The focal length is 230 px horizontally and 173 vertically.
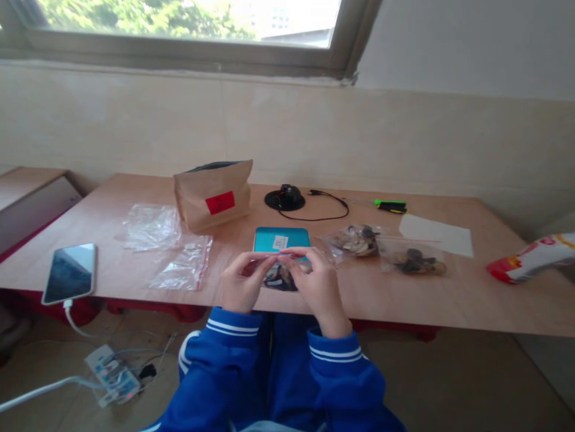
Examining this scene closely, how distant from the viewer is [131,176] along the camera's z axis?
741 millimetres

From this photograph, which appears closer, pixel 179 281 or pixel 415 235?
pixel 179 281

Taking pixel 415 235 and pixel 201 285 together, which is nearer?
pixel 201 285

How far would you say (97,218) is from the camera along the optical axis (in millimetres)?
570

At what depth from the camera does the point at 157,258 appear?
0.491 m

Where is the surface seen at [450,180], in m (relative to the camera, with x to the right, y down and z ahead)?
(0.485, -0.142, 0.760)

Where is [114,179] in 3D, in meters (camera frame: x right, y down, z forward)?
(-0.583, -0.163, 0.728)

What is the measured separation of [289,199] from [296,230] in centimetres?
17.0

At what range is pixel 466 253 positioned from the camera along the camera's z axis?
0.611 m

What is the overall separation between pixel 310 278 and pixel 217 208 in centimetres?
32.3

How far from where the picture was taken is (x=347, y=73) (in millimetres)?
535

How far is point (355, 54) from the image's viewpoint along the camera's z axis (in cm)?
51.1

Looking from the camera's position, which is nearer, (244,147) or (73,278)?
(73,278)

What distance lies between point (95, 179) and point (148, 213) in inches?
15.50

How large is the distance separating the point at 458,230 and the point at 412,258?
0.238 metres

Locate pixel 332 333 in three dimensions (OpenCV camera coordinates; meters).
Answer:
(0.051, 0.187, 0.288)

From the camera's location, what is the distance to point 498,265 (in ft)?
1.842

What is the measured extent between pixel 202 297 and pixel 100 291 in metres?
0.198

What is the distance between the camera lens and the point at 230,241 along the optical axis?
1.849ft

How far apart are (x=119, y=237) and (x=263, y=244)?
1.150ft

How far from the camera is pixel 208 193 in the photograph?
0.478 metres
